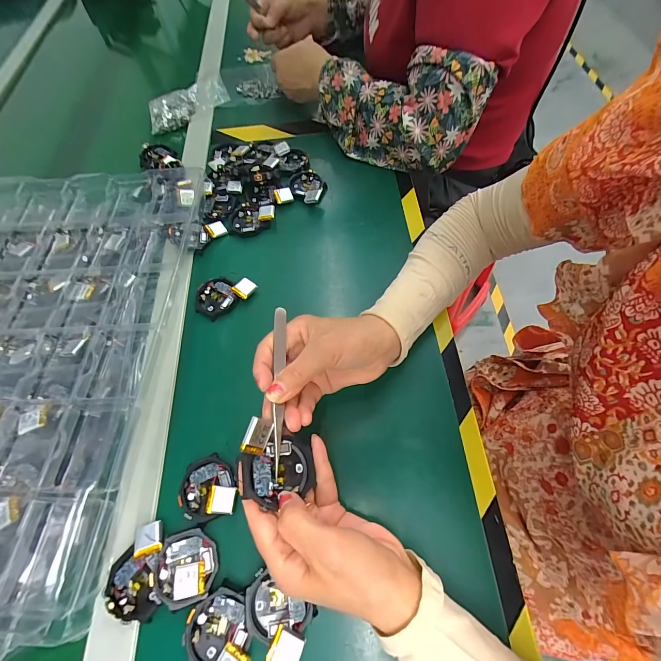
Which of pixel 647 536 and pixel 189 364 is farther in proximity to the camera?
pixel 189 364

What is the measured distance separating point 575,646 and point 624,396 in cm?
33.7

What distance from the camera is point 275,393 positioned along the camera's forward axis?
9.36 inches

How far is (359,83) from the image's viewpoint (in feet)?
1.43

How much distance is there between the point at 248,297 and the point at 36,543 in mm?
280

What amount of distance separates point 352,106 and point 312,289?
10.41 inches

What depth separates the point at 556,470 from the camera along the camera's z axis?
348 millimetres

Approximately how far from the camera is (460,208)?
1.162 ft

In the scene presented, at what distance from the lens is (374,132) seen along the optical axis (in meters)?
0.45

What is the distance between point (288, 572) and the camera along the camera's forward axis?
19.9 centimetres

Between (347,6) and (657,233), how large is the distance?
60.8cm

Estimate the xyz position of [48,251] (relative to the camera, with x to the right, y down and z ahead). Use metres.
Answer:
(-0.338, -0.095, 0.395)

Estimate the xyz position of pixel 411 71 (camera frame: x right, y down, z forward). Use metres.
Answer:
(0.097, -0.313, 0.398)

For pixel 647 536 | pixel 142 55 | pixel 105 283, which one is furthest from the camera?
pixel 142 55

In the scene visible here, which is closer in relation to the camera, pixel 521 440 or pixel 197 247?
pixel 521 440

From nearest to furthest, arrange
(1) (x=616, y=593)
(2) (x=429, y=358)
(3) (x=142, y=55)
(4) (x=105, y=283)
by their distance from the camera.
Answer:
(1) (x=616, y=593) < (2) (x=429, y=358) < (4) (x=105, y=283) < (3) (x=142, y=55)

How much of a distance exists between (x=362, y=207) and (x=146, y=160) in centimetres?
35.8

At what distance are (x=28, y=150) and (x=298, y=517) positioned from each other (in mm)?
1700

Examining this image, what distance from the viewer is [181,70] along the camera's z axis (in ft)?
3.37

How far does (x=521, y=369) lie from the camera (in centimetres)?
43.6

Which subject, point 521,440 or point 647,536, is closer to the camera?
point 647,536

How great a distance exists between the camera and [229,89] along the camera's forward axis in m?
0.56

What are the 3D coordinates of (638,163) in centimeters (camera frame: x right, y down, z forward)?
(17.3, -9.4, 18.6)
